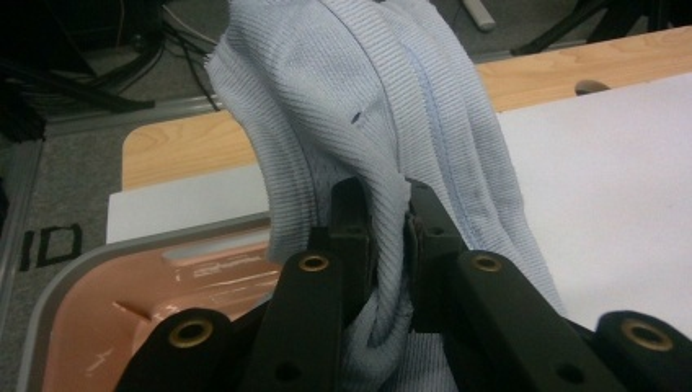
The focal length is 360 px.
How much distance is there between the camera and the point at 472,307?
0.211ft

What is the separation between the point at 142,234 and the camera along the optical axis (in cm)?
30.2

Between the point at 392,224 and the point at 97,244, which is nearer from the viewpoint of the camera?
the point at 392,224

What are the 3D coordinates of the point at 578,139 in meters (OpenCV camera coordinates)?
(0.244, -0.060, 0.370)

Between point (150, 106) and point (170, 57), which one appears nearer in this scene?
point (150, 106)

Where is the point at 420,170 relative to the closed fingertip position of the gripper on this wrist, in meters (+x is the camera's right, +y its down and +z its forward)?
(0.015, -0.016, 0.006)

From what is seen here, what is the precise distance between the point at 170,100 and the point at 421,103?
1305mm

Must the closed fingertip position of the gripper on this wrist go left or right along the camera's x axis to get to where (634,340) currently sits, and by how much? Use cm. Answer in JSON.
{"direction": "right", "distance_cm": 3.7}

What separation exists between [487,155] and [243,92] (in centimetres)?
9.4

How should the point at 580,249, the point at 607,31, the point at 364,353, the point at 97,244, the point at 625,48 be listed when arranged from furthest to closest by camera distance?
the point at 607,31 → the point at 97,244 → the point at 625,48 → the point at 580,249 → the point at 364,353

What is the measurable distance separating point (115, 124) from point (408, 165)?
1312 millimetres

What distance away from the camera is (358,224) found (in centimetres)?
8.5

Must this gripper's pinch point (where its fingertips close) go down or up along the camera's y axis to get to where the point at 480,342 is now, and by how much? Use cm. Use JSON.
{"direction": "down", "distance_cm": 1.8}

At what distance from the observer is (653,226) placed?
32.0 cm

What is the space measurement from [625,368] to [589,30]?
1811mm

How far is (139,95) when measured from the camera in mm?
1220

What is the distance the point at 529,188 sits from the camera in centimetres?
33.7

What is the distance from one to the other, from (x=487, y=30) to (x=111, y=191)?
1.47 meters

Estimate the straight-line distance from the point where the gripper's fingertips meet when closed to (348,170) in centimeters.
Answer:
2.2

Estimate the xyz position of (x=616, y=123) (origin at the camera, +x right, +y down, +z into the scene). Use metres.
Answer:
(0.294, -0.080, 0.383)

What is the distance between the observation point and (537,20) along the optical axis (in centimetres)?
148.0

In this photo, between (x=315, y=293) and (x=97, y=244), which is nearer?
(x=315, y=293)

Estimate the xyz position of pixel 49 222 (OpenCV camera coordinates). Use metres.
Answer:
(-0.823, 0.073, 0.975)

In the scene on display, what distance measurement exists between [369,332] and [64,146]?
1.36m

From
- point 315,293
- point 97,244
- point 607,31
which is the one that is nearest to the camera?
point 315,293

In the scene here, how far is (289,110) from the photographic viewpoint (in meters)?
0.10

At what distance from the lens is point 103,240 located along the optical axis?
0.95 metres
